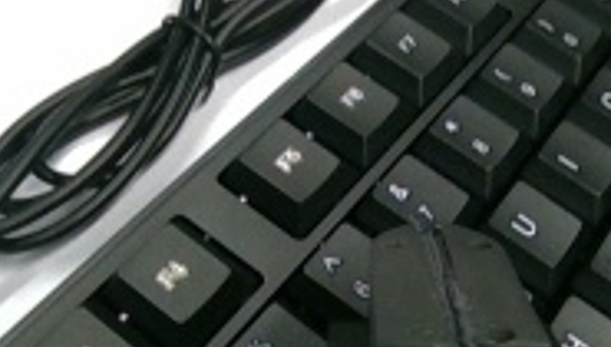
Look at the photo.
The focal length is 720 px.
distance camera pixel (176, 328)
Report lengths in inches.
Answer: Approx. 4.4 in
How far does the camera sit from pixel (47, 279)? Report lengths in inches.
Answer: Approx. 5.4 in
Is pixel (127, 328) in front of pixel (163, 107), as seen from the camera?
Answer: Yes
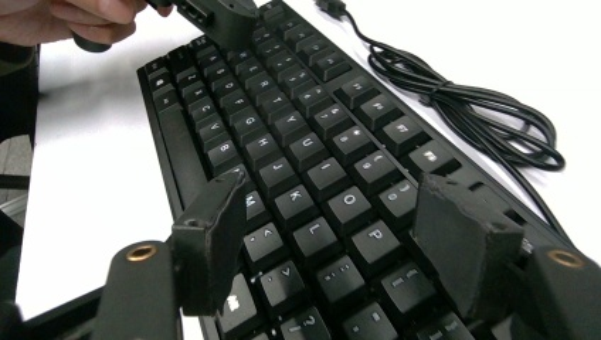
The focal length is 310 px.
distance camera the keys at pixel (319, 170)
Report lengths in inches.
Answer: Approx. 5.5 in
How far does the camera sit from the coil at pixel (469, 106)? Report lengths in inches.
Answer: Approx. 6.4 in
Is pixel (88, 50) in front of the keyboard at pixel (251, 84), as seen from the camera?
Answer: No
